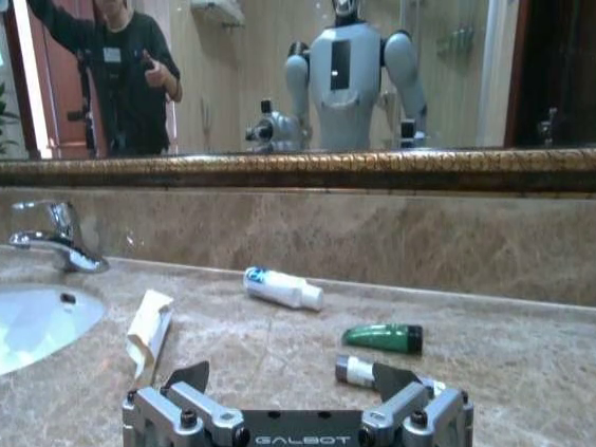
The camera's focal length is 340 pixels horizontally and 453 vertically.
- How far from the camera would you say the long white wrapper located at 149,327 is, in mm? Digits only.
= 410
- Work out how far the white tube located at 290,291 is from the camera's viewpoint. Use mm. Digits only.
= 525
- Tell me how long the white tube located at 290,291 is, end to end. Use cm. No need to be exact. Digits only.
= 13
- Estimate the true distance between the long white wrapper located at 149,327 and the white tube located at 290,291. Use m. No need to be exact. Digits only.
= 0.21
